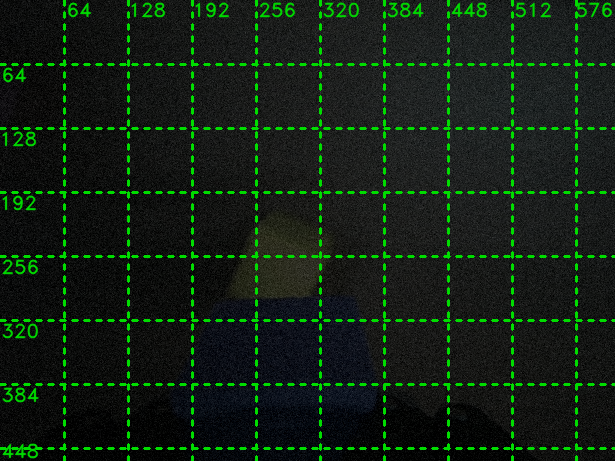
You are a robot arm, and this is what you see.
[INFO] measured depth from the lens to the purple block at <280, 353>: 119 mm.
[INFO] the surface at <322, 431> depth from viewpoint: 107 mm.
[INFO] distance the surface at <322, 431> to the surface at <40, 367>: 442 mm.
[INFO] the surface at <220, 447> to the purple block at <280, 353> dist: 31 mm.
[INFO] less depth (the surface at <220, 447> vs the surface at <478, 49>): The surface at <220, 447>.
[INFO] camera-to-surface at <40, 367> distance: 413 mm.
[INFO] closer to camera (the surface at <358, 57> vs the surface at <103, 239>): The surface at <358, 57>.
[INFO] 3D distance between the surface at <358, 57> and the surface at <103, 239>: 292 mm.
